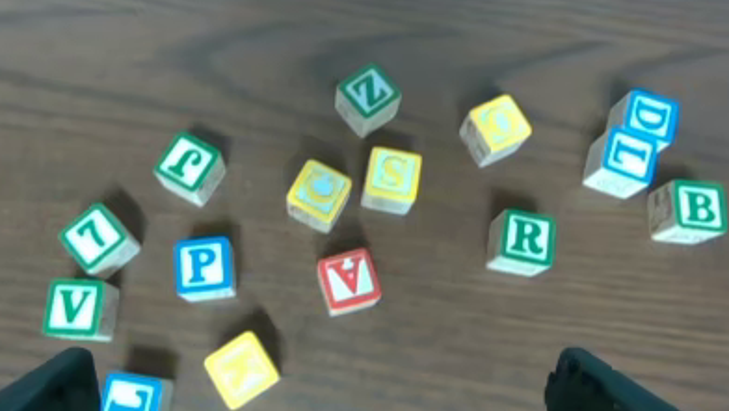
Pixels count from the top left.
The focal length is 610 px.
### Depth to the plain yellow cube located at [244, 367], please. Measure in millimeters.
322 mm

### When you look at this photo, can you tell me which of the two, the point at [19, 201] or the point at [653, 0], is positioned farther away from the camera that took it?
The point at [653, 0]

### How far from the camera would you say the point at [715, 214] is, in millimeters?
368 mm

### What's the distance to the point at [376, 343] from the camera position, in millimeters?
361 mm

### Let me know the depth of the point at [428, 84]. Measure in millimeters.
411 mm

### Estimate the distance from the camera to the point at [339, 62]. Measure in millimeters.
410 mm

